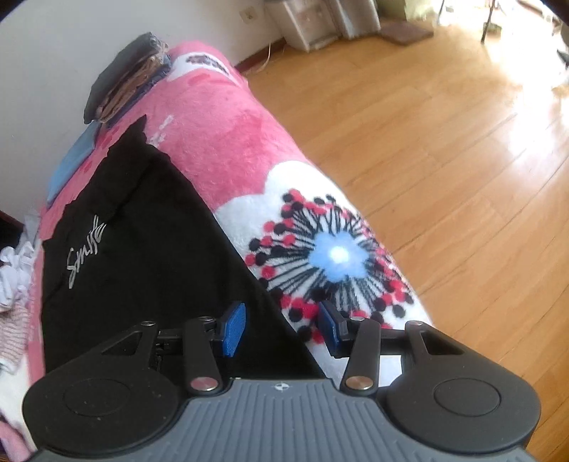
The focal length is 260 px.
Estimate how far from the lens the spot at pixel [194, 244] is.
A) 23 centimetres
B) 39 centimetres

A

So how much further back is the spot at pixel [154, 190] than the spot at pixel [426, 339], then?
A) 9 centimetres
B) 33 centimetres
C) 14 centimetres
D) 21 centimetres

D

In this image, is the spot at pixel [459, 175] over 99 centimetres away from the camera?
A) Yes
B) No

B

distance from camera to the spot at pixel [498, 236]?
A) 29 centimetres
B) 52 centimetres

B

